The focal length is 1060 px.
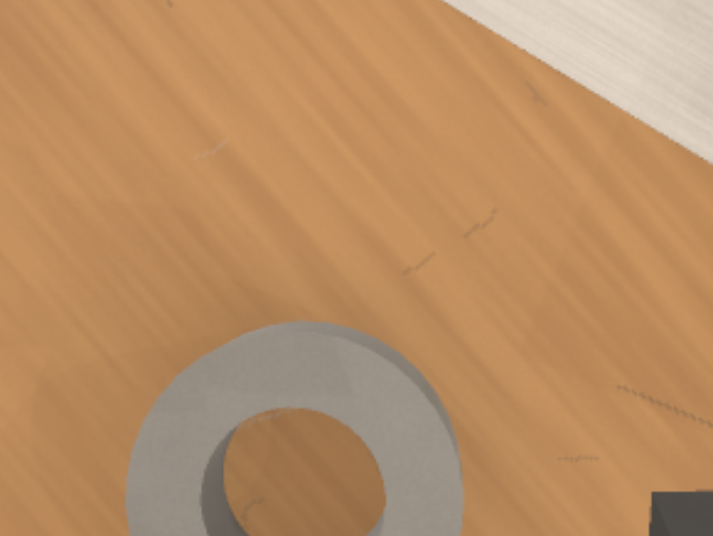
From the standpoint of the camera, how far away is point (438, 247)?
7.82 inches

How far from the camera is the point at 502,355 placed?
0.651 feet

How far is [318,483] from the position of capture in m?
0.202

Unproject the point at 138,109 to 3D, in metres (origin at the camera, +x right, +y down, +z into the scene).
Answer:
(-0.042, -0.030, 0.202)

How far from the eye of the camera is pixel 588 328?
197 mm

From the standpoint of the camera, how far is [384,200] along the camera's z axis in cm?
19.9

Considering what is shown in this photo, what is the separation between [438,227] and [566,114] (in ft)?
0.104

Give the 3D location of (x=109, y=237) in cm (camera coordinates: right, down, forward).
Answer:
(-4.7, -0.6, 20.4)

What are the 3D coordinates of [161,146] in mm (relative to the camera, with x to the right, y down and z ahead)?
(-37, -23, 202)

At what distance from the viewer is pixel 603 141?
195 millimetres

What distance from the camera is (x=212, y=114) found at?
201 millimetres

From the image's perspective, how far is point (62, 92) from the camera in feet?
0.667

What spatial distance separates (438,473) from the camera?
18.1 centimetres
